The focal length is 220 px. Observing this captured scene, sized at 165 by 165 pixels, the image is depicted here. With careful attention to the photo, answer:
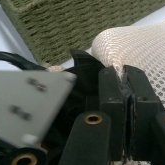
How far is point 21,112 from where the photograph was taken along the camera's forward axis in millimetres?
122

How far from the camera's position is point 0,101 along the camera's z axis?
4.58 inches

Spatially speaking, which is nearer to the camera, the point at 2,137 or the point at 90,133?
the point at 90,133

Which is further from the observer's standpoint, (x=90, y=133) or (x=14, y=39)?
(x=14, y=39)

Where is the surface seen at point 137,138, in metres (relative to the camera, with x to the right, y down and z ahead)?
(0.020, 0.020, 0.078)

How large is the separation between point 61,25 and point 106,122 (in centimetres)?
26.9

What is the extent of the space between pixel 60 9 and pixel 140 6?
15.5 cm

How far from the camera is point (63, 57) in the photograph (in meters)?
0.359

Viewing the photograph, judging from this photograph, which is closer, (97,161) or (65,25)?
(97,161)

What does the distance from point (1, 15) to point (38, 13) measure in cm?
24.2

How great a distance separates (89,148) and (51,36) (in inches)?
11.09

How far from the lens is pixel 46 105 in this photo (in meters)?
0.132

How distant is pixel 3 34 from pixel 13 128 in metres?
0.376

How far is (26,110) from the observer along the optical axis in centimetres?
12.4

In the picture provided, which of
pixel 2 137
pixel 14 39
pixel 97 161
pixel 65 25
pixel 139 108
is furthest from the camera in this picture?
pixel 14 39

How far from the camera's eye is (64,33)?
32.9 cm

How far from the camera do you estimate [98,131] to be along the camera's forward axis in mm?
65

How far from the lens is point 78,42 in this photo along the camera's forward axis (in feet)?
1.155

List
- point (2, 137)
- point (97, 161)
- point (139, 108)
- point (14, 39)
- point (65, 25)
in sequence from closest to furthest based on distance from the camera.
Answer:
point (97, 161) → point (139, 108) → point (2, 137) → point (65, 25) → point (14, 39)

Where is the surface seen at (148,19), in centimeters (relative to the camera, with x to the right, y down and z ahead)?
(12.4, -11.8, 39.3)

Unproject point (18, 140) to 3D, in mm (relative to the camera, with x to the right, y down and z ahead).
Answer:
(-33, 30, 119)

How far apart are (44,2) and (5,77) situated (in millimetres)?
190

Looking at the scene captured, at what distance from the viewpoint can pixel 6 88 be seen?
120 millimetres
